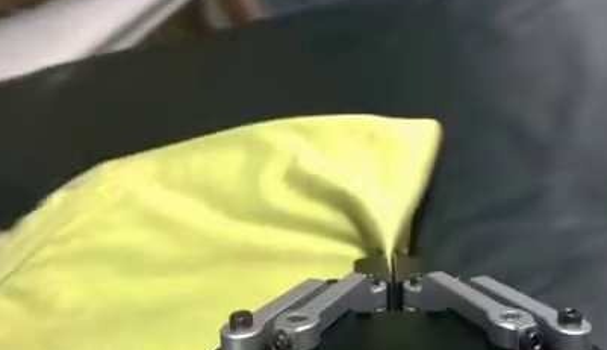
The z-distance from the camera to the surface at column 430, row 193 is 278 mm.
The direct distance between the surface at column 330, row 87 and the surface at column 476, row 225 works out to 208 mm.
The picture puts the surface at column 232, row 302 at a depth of 268 mm.
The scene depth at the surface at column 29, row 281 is 317 mm.
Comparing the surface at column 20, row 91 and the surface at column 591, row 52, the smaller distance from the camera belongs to the surface at column 591, row 52.
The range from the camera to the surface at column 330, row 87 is 418 mm.
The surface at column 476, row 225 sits 247 mm from the camera.
